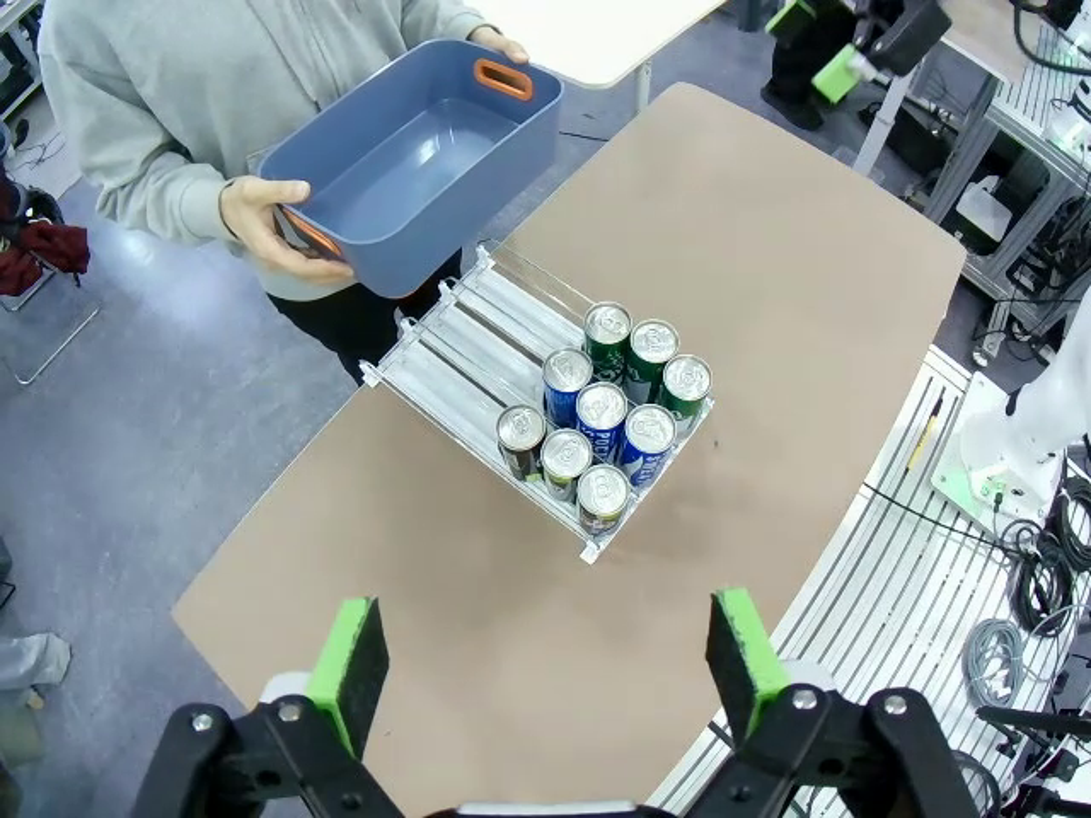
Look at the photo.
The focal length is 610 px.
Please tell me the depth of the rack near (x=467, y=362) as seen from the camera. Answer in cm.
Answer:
Depth: 78.4 cm.
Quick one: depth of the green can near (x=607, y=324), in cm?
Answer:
Close to 64.2 cm.
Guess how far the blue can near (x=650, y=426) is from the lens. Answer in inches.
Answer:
Around 23.5 in.
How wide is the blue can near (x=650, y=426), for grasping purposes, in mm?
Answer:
Probably around 46 mm.
